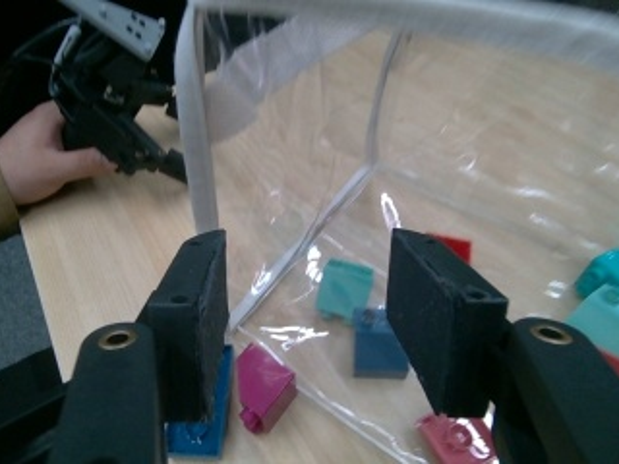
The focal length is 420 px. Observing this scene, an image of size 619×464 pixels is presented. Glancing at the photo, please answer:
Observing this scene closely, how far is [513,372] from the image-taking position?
0.228 feet

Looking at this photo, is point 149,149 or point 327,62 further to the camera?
point 327,62

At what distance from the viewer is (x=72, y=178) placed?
33.2 cm

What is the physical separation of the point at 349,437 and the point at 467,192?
0.217 m

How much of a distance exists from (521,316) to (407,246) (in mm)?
223

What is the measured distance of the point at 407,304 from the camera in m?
0.095

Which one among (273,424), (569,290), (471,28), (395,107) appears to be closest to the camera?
(471,28)

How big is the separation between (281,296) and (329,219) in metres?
0.079

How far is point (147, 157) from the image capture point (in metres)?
0.316

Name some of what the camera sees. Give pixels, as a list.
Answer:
- clear bag (484, 153)

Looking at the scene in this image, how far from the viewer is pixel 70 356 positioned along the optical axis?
0.262m

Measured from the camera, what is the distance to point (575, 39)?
0.335 ft

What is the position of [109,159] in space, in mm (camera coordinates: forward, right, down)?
(315, -156, -57)

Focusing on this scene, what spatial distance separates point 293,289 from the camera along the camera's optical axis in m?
0.295

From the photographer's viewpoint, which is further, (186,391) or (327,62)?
(327,62)

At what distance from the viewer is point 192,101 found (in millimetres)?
138

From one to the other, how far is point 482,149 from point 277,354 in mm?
261

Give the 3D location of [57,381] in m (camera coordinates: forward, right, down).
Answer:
(0.316, -0.201, 0.120)
